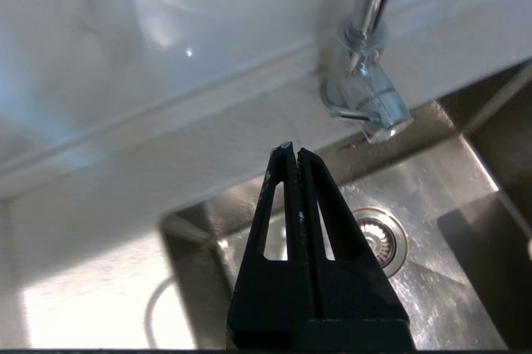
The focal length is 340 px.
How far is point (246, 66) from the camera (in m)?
0.373
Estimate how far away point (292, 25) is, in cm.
35.6
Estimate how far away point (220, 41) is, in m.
0.336
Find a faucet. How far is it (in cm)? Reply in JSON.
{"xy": [362, 99], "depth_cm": 31.6}
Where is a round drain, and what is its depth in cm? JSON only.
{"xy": [381, 227], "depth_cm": 56.9}
